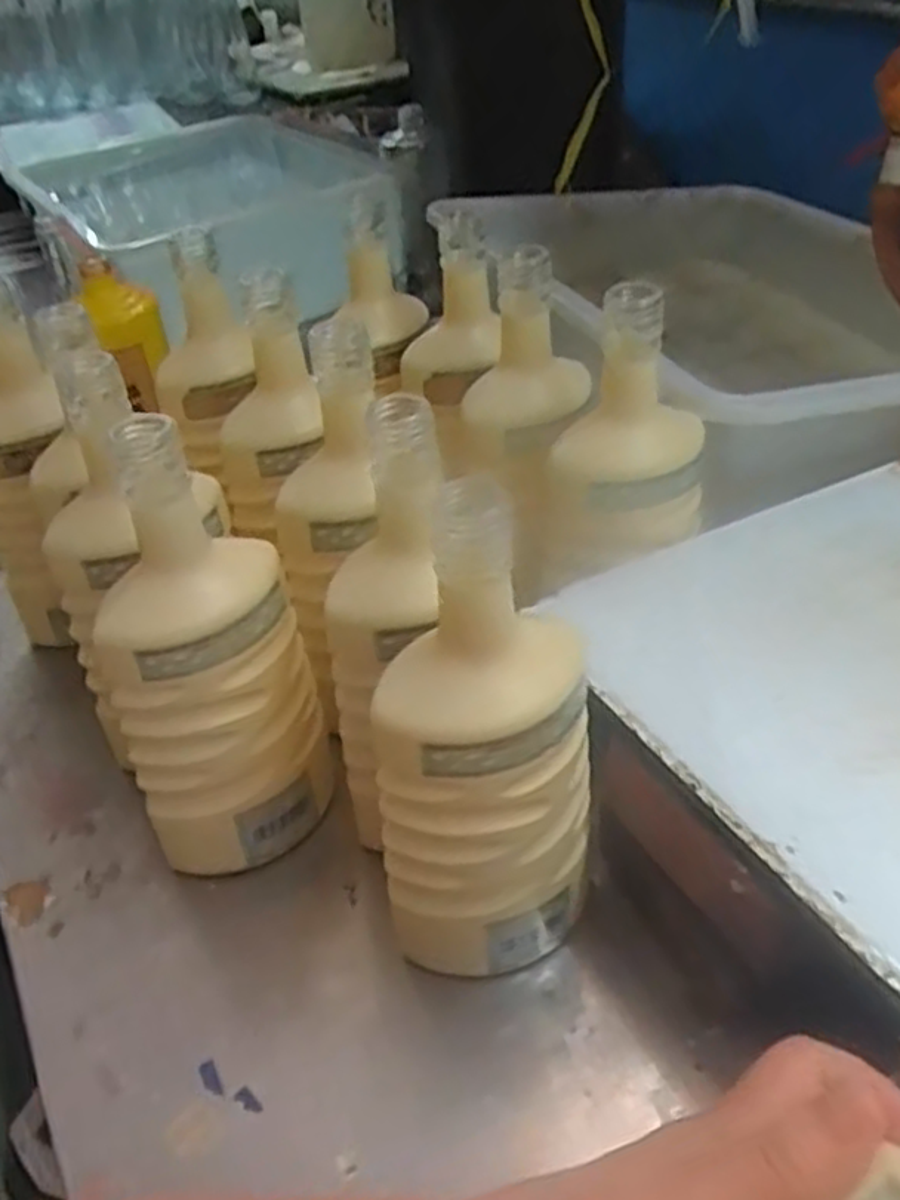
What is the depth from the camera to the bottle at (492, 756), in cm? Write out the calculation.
Edges: (464, 479), (496, 976)
Real span across the view: about 21.9 cm
Span in pixels = sqrt((496 - 464)^2 + (976 - 479)^2) = 498 px
Focal length: about 960 px
Depth = focal length * real span / span in pixels = 960 * 21.9 / 498 = 42.2 cm
